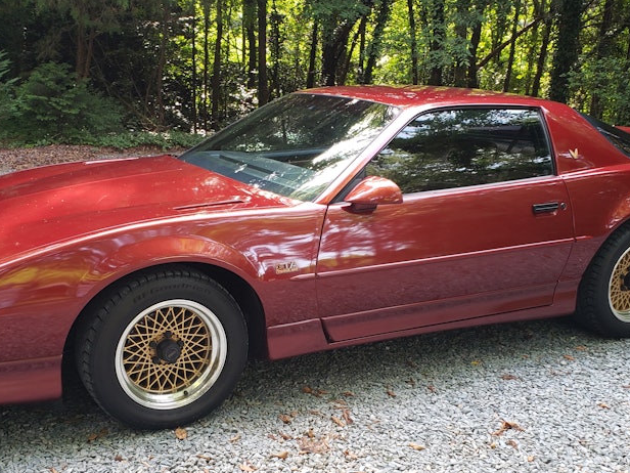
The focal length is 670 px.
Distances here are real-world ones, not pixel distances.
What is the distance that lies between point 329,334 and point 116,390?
38.2 inches

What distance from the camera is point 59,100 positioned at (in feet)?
42.2

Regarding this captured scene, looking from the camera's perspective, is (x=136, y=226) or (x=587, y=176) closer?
(x=136, y=226)

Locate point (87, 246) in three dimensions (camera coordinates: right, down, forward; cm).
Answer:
(-86, 4, 254)

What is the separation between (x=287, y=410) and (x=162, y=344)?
71cm

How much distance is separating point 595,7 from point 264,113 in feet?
43.2

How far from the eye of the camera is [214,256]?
2713 mm

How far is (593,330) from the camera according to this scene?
13.0 ft

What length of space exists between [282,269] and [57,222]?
931 millimetres

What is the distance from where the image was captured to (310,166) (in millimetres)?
3228

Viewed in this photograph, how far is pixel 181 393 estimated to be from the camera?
2.81 m

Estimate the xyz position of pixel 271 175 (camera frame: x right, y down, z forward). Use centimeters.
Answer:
(-21, -29, 323)

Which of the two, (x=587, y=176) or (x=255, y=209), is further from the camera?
(x=587, y=176)

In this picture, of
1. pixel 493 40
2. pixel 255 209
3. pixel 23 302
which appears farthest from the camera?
pixel 493 40

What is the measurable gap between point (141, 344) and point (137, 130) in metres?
12.6

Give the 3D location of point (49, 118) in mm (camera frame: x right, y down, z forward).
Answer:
(-4994, -2201, 12789)

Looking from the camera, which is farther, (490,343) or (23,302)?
(490,343)

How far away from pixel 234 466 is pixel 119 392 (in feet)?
1.80

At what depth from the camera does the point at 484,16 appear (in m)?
12.5

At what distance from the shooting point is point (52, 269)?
2465 mm

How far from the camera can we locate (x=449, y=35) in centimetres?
1277

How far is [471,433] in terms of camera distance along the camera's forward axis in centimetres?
290

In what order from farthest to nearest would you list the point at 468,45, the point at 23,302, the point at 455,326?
the point at 468,45
the point at 455,326
the point at 23,302
